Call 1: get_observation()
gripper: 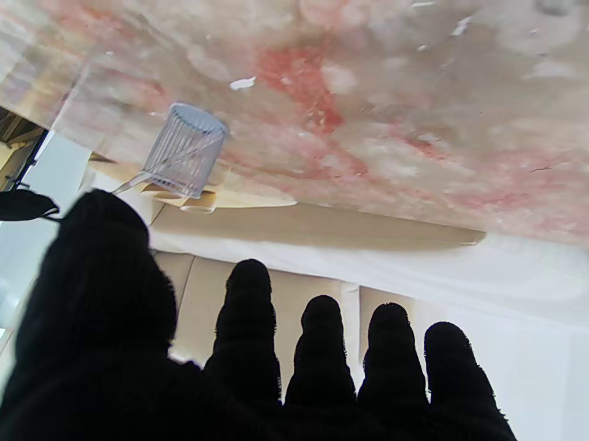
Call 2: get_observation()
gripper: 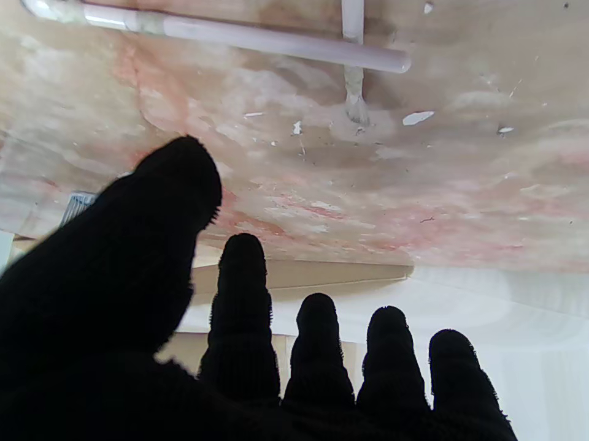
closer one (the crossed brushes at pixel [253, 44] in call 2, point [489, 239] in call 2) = the crossed brushes at pixel [253, 44] in call 2
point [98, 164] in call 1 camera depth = 1072 mm
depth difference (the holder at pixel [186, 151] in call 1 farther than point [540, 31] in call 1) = 289 mm
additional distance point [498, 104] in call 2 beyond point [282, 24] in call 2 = 23 mm
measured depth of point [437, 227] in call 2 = 354 mm
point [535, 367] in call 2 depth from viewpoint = 415 mm
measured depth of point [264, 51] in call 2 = 152 mm
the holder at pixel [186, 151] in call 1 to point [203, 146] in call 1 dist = 25 mm
